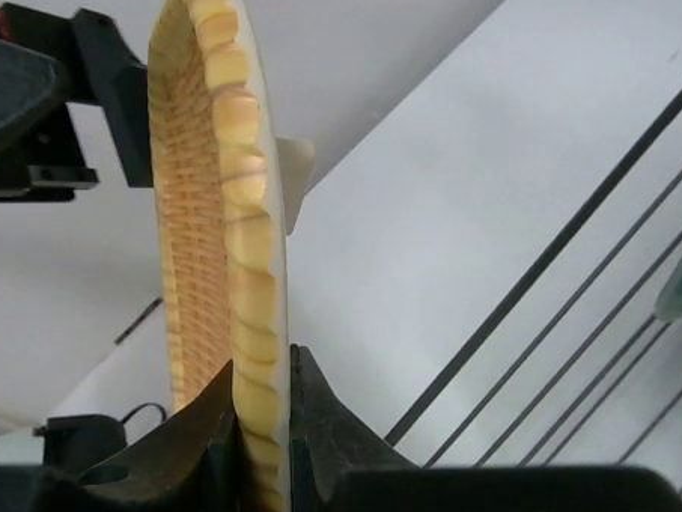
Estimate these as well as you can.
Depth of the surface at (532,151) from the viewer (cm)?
Approx. 51.6 centimetres.
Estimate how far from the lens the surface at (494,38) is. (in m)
Approx. 0.632 metres.
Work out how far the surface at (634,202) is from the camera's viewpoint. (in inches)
Approx. 17.0 inches.
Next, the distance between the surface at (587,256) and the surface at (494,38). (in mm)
Approx. 301 millimetres.
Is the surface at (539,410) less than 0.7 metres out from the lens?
Yes.
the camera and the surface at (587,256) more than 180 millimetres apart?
Yes.
